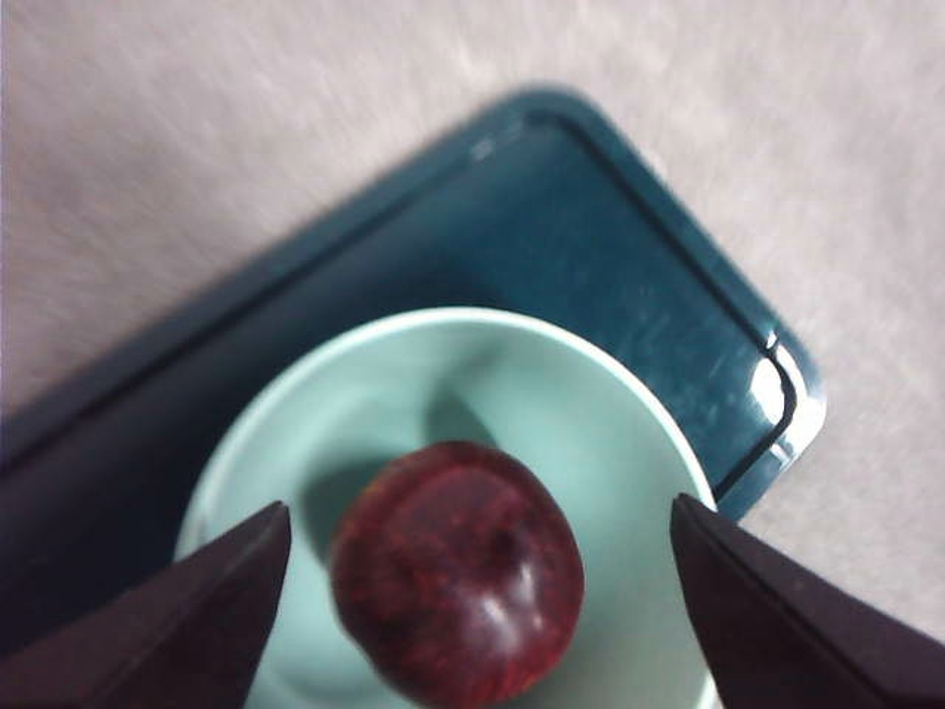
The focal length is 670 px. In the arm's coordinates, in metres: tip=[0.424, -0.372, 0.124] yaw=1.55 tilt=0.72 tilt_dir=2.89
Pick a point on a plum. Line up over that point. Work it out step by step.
Plum: at (455, 573)
Spot straight below the gripper: (461, 530)
Gap right in the picture ≈ -0.002 m
Gap up in the picture ≈ -0.010 m
Picture right, in the arm's axes = (cos(yaw), sin(yaw)) = (cos(1.55), sin(1.55)) = (0.021, 1.000)
Picture up, in the arm's axes = (-sin(yaw), cos(yaw)) = (-1.000, 0.021)
Move = gap right × picture right + gap up × picture up = -0.002 × (0.021, 1.000) + (-0.010) × (-1.000, 0.021) = (0.010, -0.002) m
New position = tip + move = (0.424, -0.372) + (0.010, -0.002) = (0.434, -0.374) m
Distance to move = √(0.010² + (-0.002)²) = 0.010 m
Lined up to begin with (within 0.02 m)? 0.010 < 0.02, so yes
